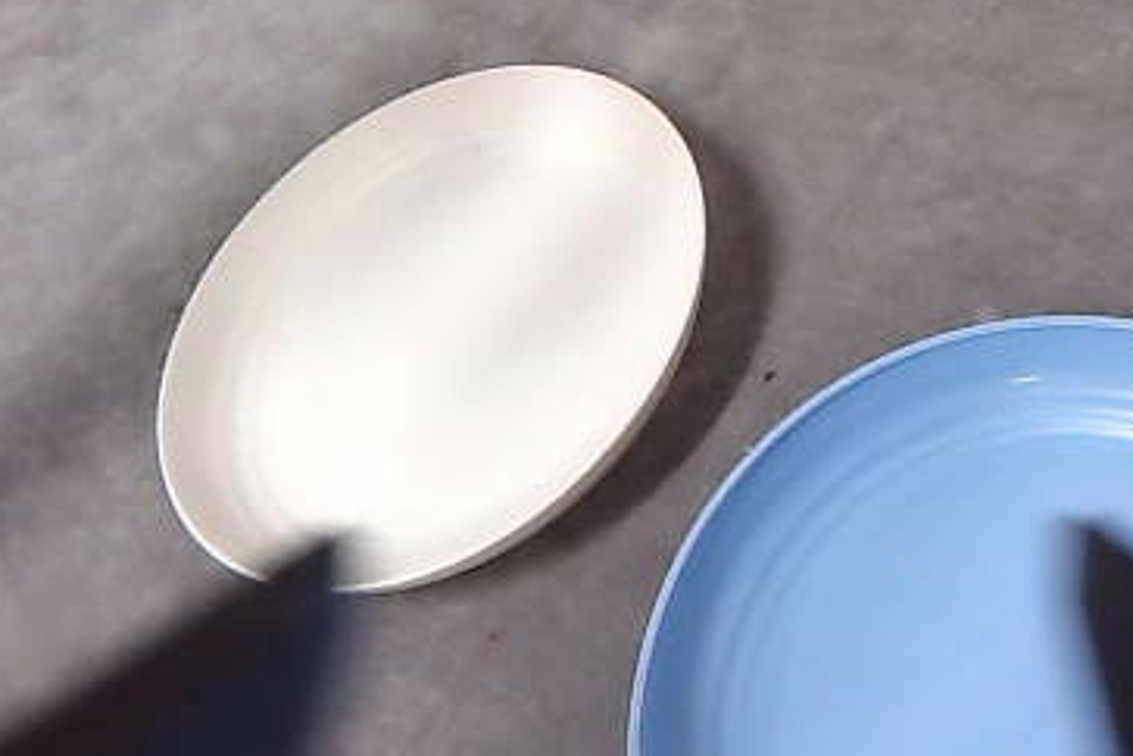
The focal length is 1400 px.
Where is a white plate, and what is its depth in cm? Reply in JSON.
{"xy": [435, 332], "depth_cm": 47.4}
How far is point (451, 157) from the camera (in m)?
0.521
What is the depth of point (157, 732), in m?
0.086
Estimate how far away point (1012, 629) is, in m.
0.347
